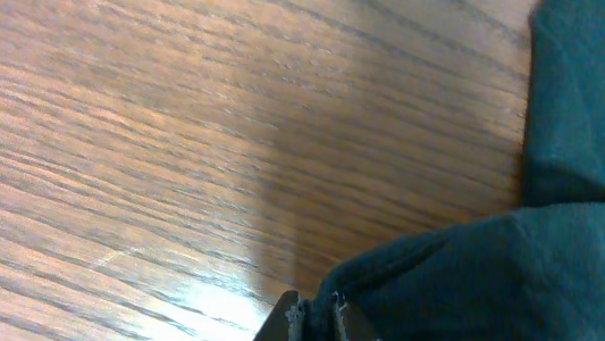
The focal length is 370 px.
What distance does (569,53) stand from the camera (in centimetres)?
14.3

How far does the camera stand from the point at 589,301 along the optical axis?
13.3 cm

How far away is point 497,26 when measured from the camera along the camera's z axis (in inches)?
5.77

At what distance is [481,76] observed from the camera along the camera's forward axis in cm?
14.5

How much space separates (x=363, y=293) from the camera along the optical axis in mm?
136

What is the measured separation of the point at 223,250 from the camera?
5.56 inches

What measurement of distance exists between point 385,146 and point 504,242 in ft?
0.19

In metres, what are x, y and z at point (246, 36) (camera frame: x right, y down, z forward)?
(-0.022, -0.053, 0.148)

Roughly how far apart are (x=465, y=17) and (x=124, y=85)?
0.455 ft

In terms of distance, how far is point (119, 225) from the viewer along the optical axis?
14.2 cm

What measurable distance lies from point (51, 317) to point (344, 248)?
0.11m

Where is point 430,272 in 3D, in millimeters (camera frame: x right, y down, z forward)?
(48, 38, 136)

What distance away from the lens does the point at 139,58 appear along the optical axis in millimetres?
147

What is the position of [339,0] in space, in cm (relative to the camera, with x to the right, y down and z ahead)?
(1.5, -6.8, 14.8)

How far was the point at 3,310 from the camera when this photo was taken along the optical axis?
141 millimetres

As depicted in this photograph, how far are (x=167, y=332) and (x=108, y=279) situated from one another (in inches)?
1.19

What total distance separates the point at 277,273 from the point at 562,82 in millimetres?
135

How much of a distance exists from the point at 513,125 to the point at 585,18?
53mm
